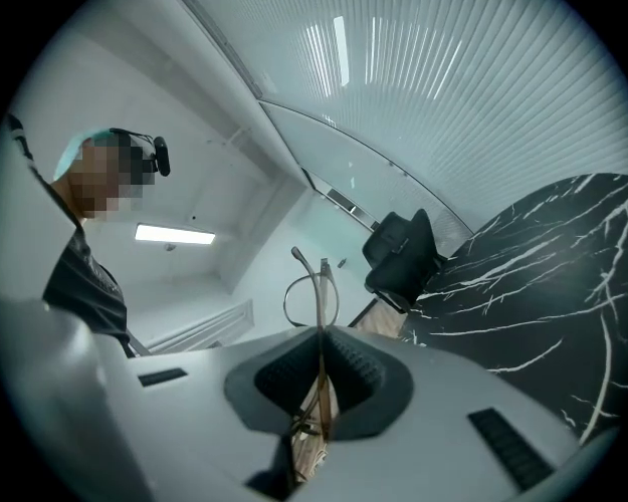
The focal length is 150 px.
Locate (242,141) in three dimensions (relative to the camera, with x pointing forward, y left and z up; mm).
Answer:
(2062, 1193, 1814)

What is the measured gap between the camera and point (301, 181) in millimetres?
2861

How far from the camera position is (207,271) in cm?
334.3

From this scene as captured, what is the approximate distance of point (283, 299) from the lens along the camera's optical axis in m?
2.99

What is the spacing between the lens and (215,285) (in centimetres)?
327.0

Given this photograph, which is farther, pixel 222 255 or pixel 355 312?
pixel 222 255

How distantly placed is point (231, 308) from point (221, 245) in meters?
1.53

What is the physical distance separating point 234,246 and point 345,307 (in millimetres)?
2818

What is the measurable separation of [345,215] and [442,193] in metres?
2.21

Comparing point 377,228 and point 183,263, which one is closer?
point 377,228

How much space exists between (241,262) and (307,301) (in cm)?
176.6

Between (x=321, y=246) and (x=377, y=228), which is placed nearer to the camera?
(x=377, y=228)

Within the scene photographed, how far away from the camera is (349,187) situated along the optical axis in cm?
150.1

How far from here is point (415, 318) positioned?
449 mm

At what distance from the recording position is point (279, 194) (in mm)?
3162

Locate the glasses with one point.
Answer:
(311,288)

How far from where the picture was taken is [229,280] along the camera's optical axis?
3.40 meters

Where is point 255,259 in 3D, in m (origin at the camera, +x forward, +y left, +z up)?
(3.212, 1.277, -0.187)
